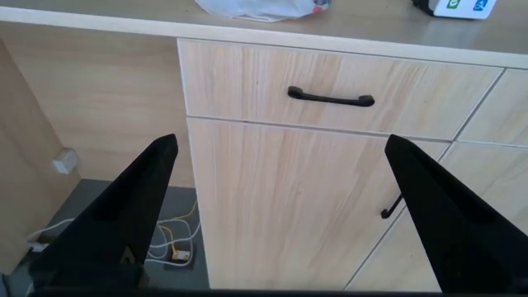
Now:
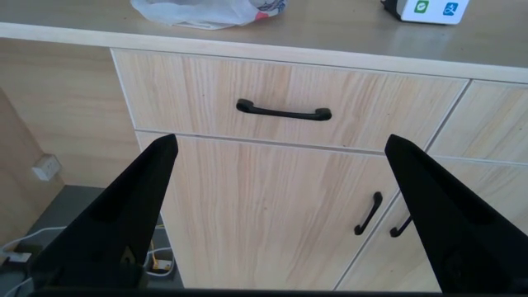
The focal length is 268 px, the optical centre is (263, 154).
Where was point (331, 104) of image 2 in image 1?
[374, 91]
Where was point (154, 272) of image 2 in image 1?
[173, 262]
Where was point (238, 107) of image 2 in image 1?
[288, 94]
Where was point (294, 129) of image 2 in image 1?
[336, 115]
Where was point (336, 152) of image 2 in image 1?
[373, 137]
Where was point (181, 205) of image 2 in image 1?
[217, 190]
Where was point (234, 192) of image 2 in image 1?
[271, 177]
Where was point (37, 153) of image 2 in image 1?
[57, 146]
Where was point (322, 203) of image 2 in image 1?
[354, 187]
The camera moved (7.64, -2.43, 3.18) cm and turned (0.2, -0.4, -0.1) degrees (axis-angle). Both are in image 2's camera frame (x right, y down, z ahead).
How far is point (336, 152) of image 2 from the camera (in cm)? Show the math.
Match in image 1: (373, 137)
Lens distortion: small
Corrected for the turn = (373, 137) rotated by (-0.2, 0.4, 0.1) degrees = (375, 138)
Disparity in x = 375 - 336 = 39 px
Pixels from centre = 375 - 263 = 112 px
Depth = (focal length · move right - pixels from centre · move ahead) / disparity = (268 · 7.64 - 112 · 3.18) / 39 = (2047.52 - 356.16) / 39 = 1691.36 / 39 = 43.4 cm
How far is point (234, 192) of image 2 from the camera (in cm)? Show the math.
Match in image 1: (271, 177)
Lens distortion: small
Corrected for the turn = (271, 177) rotated by (-0.2, 0.4, 0.1) degrees = (273, 178)
Disparity in x = 273 - 234 = 39 px
Pixels from centre = 273 - 263 = 10 px
Depth = (focal length · move right - pixels from centre · move ahead) / disparity = (268 · 7.64 - 10 · 3.18) / 39 = (2047.52 - 31.8) / 39 = 2015.72 / 39 = 51.7 cm
